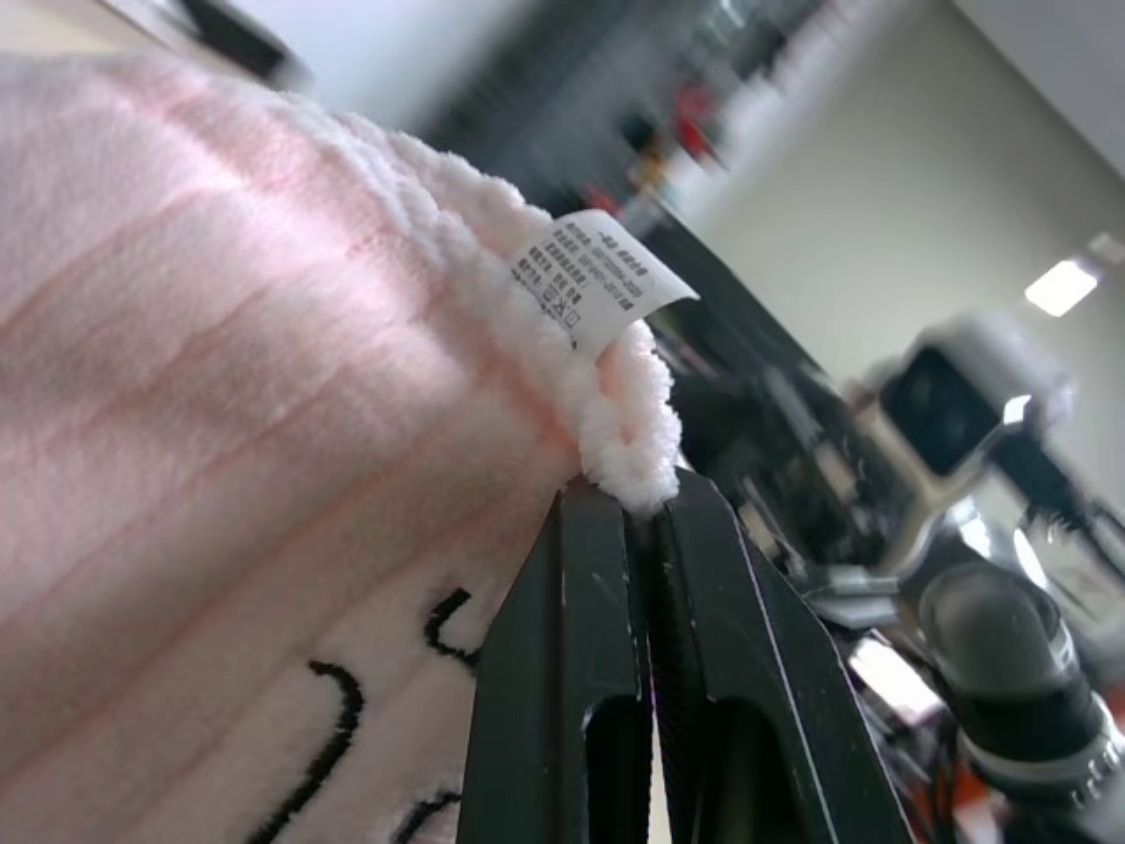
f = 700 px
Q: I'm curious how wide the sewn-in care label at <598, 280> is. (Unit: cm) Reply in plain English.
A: Measured across, the sewn-in care label at <598, 280> comes to 1.8 centimetres.
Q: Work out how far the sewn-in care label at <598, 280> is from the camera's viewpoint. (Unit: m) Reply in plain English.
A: The distance from the camera to the sewn-in care label at <598, 280> is 0.102 metres.
